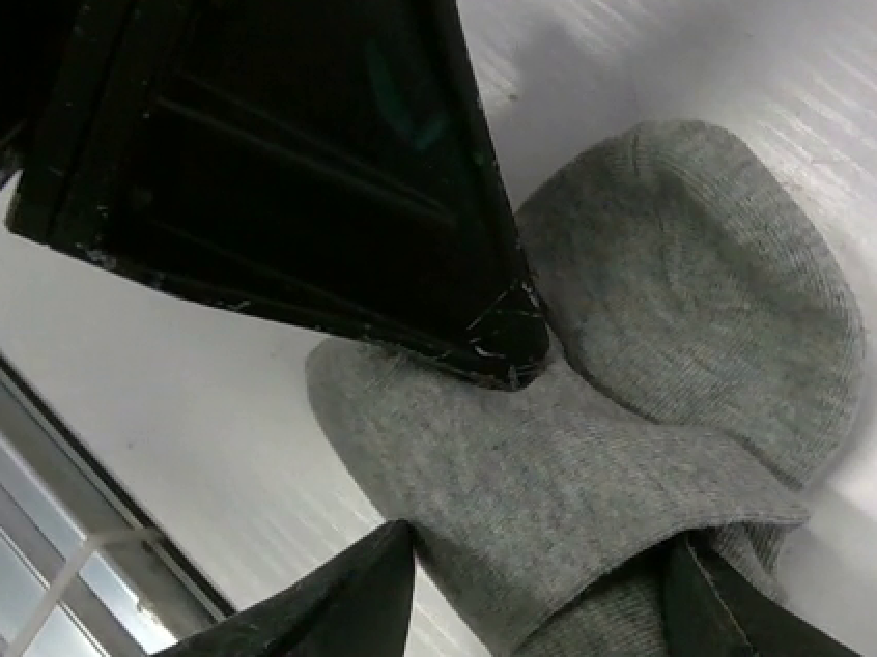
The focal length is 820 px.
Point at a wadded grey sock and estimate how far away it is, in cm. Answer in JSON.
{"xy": [695, 293], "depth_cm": 16.0}
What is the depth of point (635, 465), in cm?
13.9
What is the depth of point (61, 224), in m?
0.102
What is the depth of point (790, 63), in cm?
16.8
